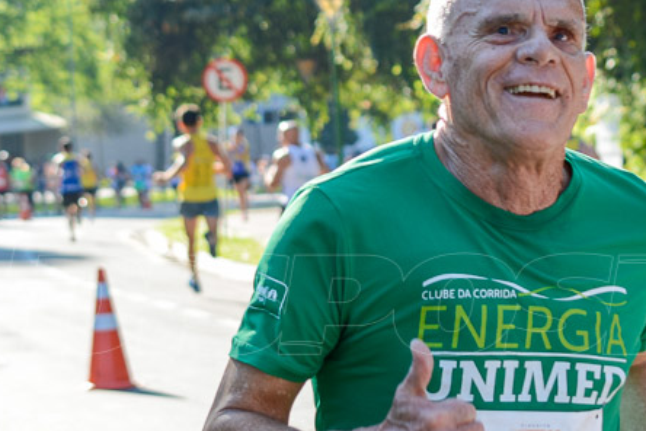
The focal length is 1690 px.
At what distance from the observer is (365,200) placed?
232 centimetres

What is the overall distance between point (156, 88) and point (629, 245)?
136 ft

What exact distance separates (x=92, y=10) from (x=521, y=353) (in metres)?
42.8

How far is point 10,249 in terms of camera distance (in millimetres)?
25525

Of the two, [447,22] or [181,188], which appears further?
[181,188]

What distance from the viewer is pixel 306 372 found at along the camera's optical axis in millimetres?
2303

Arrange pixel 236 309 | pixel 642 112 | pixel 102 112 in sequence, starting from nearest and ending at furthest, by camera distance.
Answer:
pixel 236 309 < pixel 642 112 < pixel 102 112

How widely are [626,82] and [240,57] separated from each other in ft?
68.5

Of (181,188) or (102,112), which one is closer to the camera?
(181,188)

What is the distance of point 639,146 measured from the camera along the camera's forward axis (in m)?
22.8

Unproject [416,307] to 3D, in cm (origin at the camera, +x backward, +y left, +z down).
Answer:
(-229, -13, 12)

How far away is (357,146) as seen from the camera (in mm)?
65491

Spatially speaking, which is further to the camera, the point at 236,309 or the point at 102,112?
the point at 102,112

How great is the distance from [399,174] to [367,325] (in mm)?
226

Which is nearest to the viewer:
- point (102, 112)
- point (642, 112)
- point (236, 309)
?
point (236, 309)

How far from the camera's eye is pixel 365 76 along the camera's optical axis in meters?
33.6

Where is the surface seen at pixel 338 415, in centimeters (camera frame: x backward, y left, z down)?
(-237, -2, 28)

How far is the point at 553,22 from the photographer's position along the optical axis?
2.39 m

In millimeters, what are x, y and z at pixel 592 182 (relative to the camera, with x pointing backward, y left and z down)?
(-2492, -399, -48)

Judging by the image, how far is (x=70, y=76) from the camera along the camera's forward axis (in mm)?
59752

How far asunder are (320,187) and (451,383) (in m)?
0.33

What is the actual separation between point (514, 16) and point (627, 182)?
1.09 feet

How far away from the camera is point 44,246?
27.2 m
